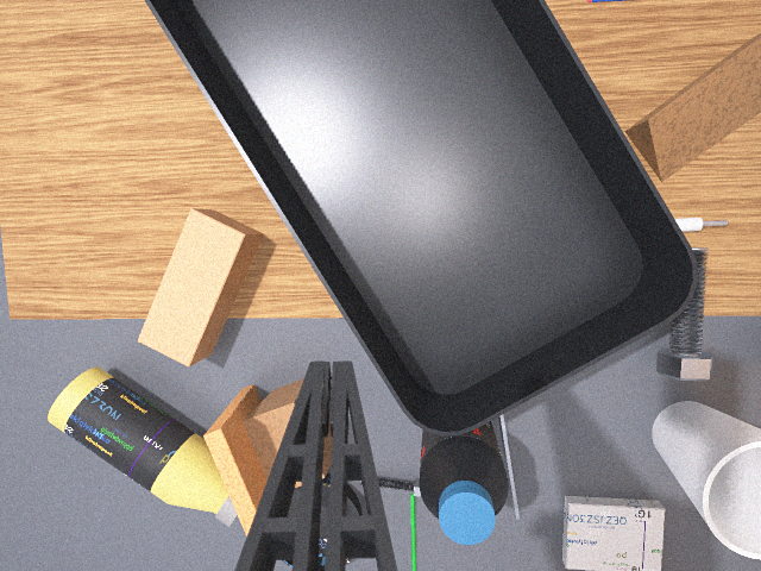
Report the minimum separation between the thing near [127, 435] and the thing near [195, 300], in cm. 5
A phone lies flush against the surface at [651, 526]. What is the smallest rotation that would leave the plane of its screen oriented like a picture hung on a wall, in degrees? 90
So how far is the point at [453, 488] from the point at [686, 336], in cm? 19
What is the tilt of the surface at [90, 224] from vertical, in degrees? 90
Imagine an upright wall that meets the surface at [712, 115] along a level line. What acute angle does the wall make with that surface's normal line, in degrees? 42
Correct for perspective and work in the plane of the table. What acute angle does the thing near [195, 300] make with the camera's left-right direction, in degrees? 65
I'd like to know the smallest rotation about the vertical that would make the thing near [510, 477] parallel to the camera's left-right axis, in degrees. 80
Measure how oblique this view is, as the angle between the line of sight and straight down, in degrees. 9
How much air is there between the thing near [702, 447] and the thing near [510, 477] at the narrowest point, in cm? 10
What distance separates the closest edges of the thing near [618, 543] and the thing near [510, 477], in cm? 3
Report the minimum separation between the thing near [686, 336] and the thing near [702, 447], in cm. 2
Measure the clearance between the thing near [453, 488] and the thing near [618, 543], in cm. 7
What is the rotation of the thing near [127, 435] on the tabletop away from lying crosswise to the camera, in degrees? 33
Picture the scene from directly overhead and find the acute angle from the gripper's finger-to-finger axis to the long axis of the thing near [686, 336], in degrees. 89
